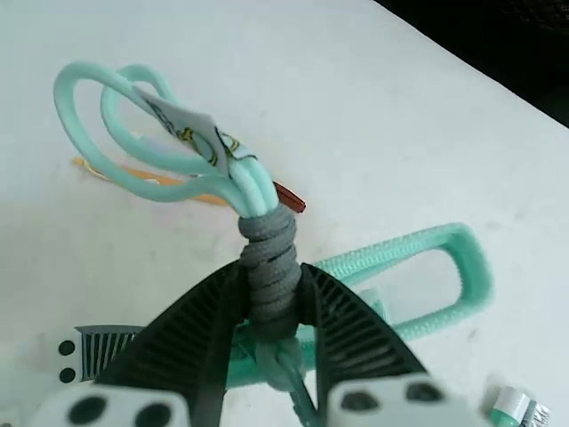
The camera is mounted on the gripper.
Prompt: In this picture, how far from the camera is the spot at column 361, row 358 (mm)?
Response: 90

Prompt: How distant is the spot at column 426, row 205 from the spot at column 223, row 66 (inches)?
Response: 8.9

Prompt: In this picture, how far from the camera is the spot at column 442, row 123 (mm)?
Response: 386

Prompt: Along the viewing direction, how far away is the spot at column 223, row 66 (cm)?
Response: 37.7

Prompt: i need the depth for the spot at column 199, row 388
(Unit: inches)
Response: 3.2

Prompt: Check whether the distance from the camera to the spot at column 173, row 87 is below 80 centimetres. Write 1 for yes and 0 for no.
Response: 1

